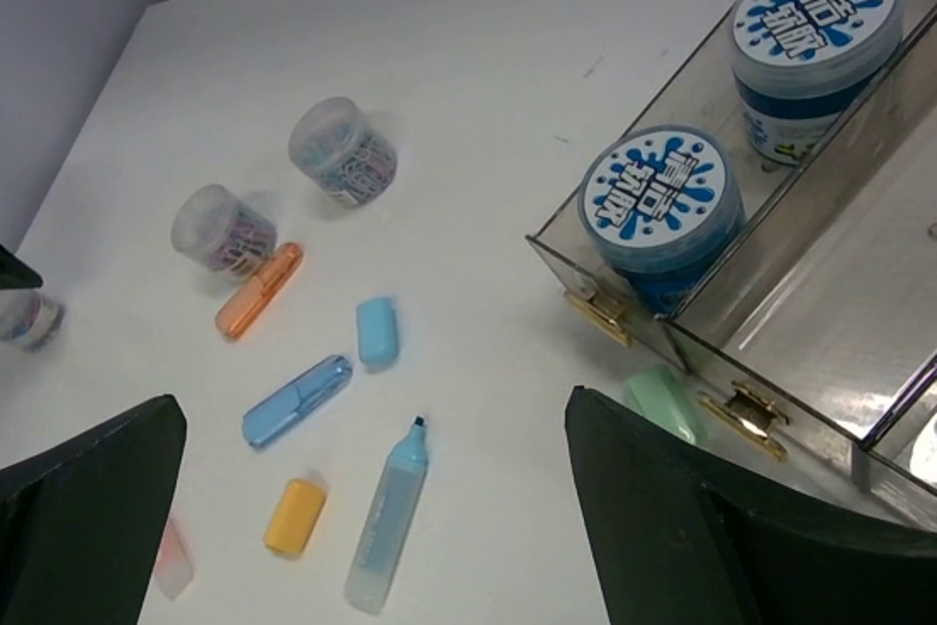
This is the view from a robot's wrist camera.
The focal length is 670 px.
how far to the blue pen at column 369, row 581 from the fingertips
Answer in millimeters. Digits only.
234
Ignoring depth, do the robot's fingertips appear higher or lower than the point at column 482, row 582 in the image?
higher
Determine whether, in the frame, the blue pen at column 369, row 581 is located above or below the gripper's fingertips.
below
